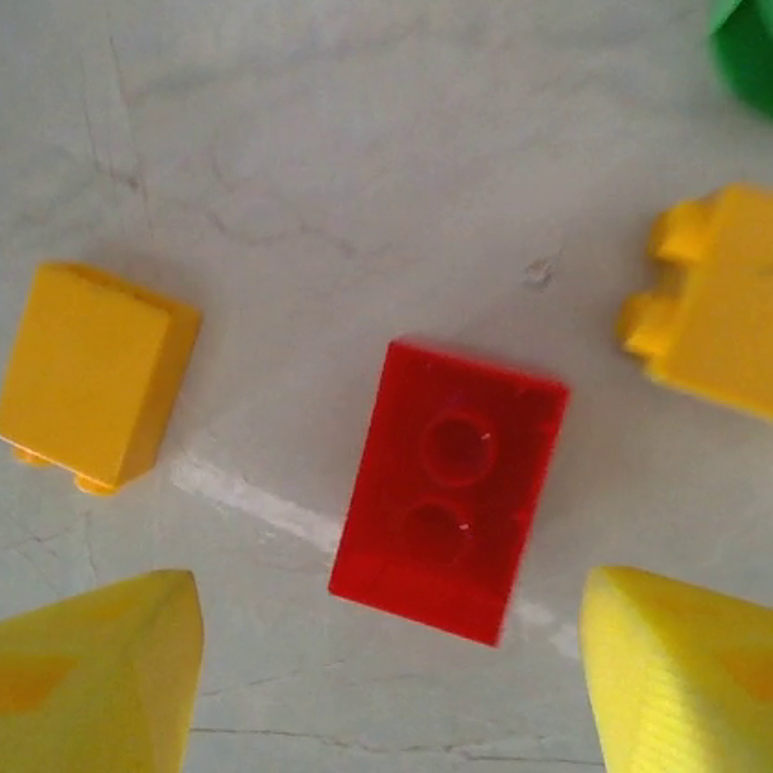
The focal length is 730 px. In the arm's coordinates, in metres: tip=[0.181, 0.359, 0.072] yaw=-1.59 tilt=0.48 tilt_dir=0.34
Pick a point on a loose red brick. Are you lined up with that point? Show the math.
Loose red brick: pixel (451, 486)
Going straight down, the gripper lands at: (424, 527)
Error right in the image ≈ 0.005 m
Error up in the image ≈ 0.007 m
Image right, in the arm's axes = (cos(yaw), sin(yaw)) = (cos(-1.59), sin(-1.59)) = (-0.019, -1.000)
Image up, in the arm's axes = (-sin(yaw), cos(yaw)) = (1.000, -0.019)
Move = error right · image right + error up · image up = 0.005 · (-0.019, -1.000) + 0.007 · (1.000, -0.019) = (0.007, -0.005) m
Target = tip + move = (0.181, 0.359) + (0.007, -0.005) = (0.188, 0.354) m
Distance to move = √(0.007² + (-0.005)²) = 0.009 m
Lined up (within 0.02 m)? 0.009 < 0.02, so yes
